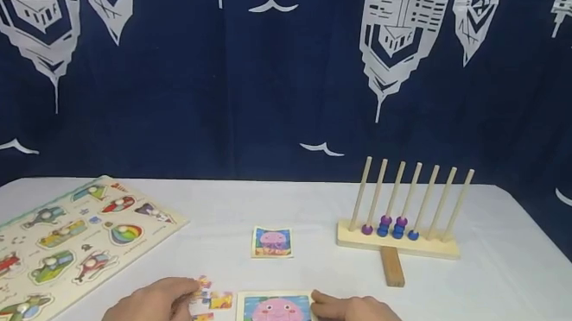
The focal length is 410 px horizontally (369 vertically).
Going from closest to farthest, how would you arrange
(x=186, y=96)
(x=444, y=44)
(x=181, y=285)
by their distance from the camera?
(x=181, y=285), (x=444, y=44), (x=186, y=96)

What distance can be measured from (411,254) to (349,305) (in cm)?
21.4

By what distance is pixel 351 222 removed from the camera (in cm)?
72.6

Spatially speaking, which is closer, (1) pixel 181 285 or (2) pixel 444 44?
(1) pixel 181 285

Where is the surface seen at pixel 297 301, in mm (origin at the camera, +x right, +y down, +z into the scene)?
(17, 220, 607)

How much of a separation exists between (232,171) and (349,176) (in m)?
0.246

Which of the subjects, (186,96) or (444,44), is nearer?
(444,44)

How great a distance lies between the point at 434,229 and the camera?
710mm

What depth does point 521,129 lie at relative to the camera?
76.3cm

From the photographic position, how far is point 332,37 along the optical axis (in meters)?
0.676

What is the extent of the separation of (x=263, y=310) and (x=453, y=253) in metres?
0.333

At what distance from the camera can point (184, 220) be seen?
0.735 meters

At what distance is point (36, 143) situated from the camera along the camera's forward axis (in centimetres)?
75.9

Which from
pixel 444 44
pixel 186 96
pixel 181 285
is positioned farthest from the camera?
pixel 186 96

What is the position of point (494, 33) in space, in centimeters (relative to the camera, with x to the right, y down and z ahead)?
(35.3, -23.9, 65.6)

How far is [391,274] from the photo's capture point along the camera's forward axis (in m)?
0.653

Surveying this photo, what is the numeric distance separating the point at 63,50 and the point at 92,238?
335mm

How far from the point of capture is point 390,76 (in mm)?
708

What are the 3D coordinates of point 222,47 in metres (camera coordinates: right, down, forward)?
(-0.103, -0.204, 0.663)

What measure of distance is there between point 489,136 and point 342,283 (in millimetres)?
431

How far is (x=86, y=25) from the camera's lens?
0.628 metres

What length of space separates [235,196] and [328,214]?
0.591 ft

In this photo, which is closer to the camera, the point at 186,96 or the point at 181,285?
the point at 181,285
